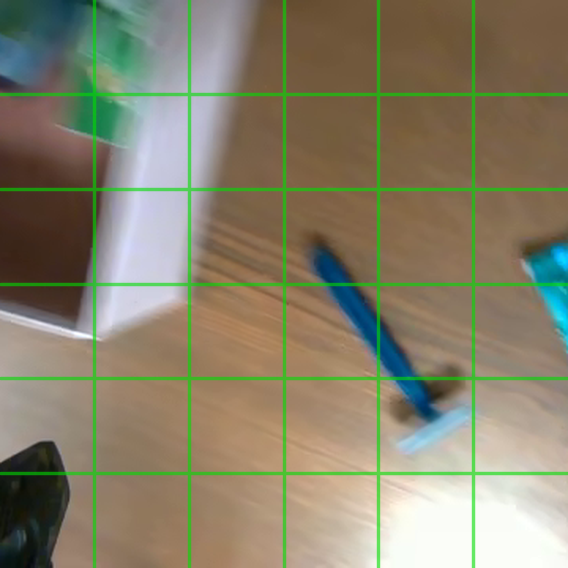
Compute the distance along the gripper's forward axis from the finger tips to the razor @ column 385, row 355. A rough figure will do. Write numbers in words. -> one hundred sixty millimetres
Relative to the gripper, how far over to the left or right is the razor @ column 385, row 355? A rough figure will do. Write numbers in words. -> right: thirty-nine millimetres
